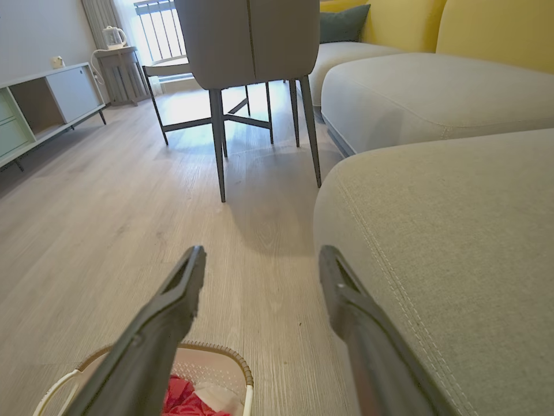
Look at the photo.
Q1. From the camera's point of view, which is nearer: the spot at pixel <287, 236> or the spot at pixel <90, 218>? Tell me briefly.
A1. the spot at pixel <287, 236>

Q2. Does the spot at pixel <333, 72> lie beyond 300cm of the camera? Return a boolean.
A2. False

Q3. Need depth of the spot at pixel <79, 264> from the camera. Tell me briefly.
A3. Maybe 90.1cm.

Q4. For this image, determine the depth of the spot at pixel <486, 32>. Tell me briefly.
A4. Depth: 128.6cm.

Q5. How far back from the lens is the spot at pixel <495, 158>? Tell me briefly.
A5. Roughly 40.1cm.

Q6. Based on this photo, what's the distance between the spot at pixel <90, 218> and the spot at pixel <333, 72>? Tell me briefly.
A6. roughly 130.4cm

